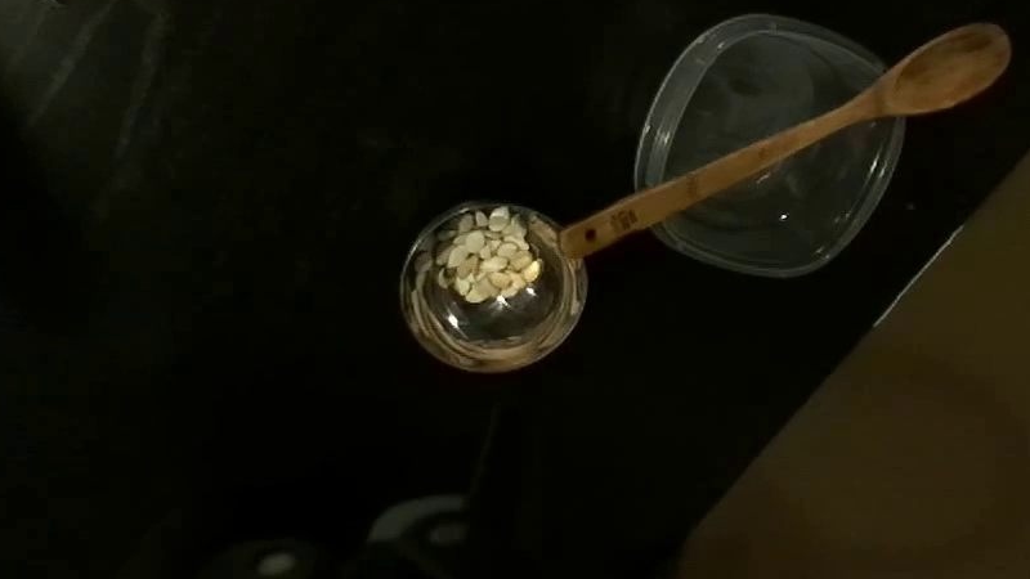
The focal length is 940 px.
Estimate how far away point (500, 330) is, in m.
0.661
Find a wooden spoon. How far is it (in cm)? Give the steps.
Position in the image: (939, 77)
Edges: (575, 257), (1008, 40)
Size in pixels = sqrt((1008 - 575)**2 + (257 - 40)**2) = 484 px
Actual size ~ 29.8 cm
Depth = focal length * actual size / size in pixels = 940 * 29.8 / 484 = 57.9 cm
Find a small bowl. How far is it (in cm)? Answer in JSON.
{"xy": [492, 335], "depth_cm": 65.9}
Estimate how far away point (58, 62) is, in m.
0.545
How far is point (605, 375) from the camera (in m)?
0.750
